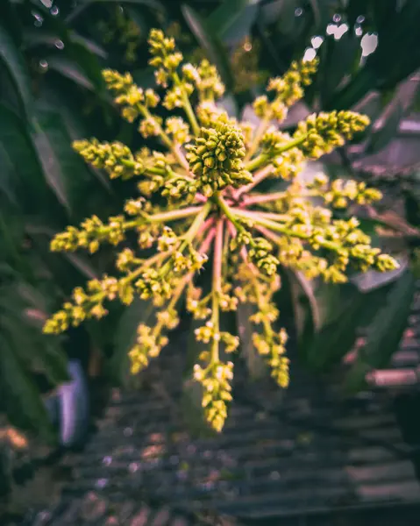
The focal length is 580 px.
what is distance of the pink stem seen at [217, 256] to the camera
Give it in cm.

Roughly 32.0 cm

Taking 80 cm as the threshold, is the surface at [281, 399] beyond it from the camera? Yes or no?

No

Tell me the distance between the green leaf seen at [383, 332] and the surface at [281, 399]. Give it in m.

Roughly 0.217 m

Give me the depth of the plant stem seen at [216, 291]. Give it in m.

Roughly 0.315 m

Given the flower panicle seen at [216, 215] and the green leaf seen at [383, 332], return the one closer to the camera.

The flower panicle

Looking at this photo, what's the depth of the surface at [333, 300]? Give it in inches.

Roughly 15.8 in

